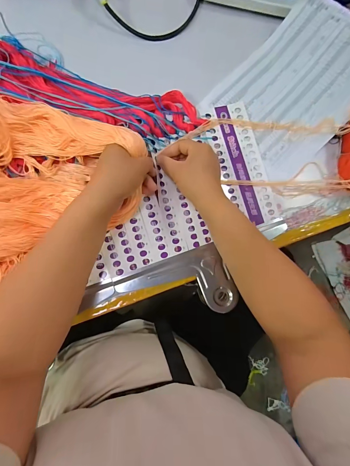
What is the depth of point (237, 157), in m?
0.43
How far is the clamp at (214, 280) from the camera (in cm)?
39.2
